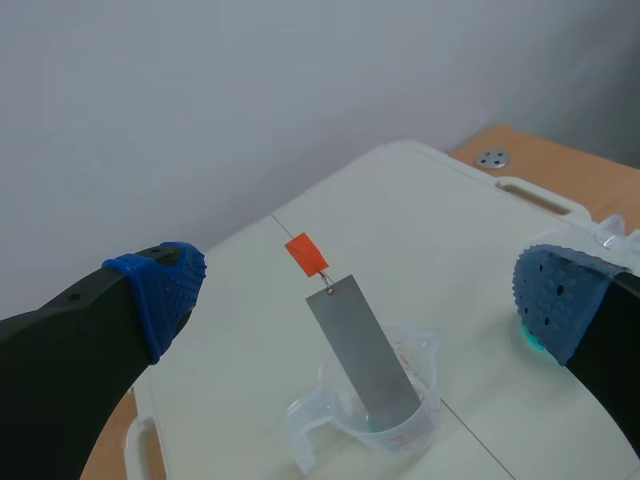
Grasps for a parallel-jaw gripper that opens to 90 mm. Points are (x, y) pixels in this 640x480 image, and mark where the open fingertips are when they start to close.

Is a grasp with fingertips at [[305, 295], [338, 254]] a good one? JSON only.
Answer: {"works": true}

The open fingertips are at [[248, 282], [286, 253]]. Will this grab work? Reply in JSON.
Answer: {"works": false, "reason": "misses"}

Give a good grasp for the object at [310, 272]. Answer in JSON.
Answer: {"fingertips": [[294, 286], [333, 257]]}

